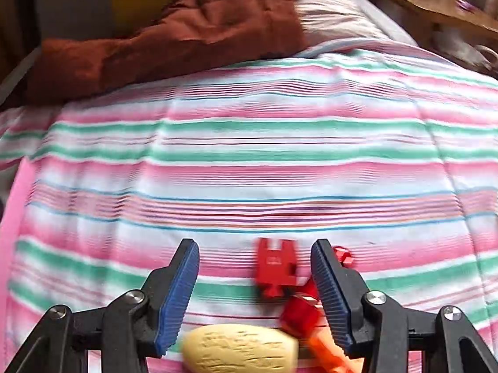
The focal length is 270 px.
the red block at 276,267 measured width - 2.9 cm
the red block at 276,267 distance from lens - 18.4 cm
